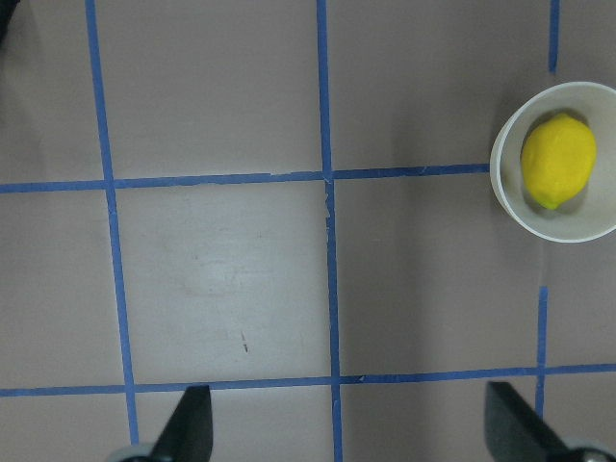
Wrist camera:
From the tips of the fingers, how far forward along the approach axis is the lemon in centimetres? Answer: Roughly 28.5 cm.
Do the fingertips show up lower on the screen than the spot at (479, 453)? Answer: No.
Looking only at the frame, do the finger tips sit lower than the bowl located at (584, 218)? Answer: Yes.
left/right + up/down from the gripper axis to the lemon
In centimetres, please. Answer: Right by 22.6 cm, up by 10.5 cm.
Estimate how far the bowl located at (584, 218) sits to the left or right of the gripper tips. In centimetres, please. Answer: Right by 27.1 cm.
